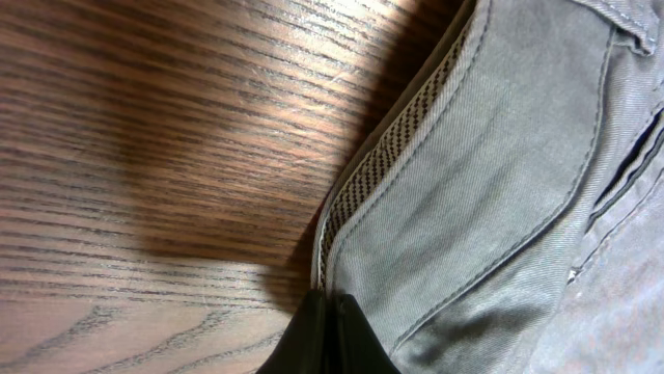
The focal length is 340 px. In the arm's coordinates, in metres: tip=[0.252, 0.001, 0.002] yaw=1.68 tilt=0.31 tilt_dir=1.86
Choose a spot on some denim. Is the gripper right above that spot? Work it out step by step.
Denim: pixel (478, 228)
Where the gripper would land: (316, 276)
Gap right in the image ≈ 0.062 m
Gap up in the image ≈ 0.006 m
Image right, in the arm's axes = (cos(yaw), sin(yaw)) = (cos(1.68), sin(1.68)) = (-0.109, 0.994)
Image up, in the arm's axes = (-sin(yaw), cos(yaw)) = (-0.994, -0.109)
Move = gap right * image right + gap up * image up = 0.062 * (-0.109, 0.994) + 0.006 * (-0.994, -0.109) = (-0.013, 0.061) m
Target = tip + move = (0.252, 0.001) + (-0.013, 0.061) = (0.239, 0.062) m
Length of the move = sqrt((-0.013)^2 + 0.061^2) = 0.062 m
Lined up (within 0.02 m)? 0.062 >= 0.02, so no
